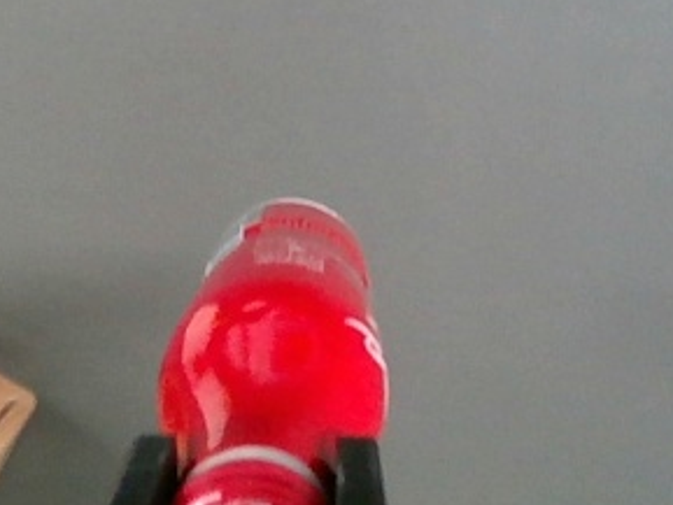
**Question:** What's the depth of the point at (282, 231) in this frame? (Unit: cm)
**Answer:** 24.8cm

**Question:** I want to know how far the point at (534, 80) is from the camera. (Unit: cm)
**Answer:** 63.2cm

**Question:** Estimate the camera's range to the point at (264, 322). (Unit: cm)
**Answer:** 19.7cm

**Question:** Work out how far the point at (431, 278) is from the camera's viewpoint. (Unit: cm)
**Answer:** 66.3cm

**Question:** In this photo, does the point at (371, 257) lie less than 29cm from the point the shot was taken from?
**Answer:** nope

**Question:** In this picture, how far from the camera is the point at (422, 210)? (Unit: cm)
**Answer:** 65.1cm

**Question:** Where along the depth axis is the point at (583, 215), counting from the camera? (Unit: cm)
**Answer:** 65.7cm

